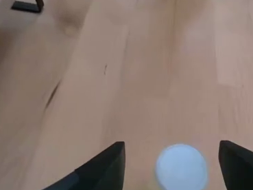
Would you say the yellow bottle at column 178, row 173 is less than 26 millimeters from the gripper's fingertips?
Yes.
